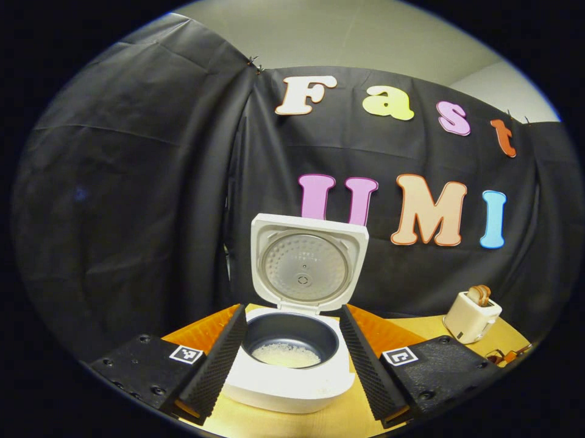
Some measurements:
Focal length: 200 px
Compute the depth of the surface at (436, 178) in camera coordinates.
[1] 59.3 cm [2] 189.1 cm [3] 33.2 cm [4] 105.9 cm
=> 1
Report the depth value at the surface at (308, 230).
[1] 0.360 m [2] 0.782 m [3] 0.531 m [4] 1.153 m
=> 1
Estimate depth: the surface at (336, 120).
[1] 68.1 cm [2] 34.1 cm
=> 1
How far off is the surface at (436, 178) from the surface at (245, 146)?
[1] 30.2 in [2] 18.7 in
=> 1
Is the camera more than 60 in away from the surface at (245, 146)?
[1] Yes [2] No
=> 2
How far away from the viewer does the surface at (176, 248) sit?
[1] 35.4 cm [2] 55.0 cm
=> 2
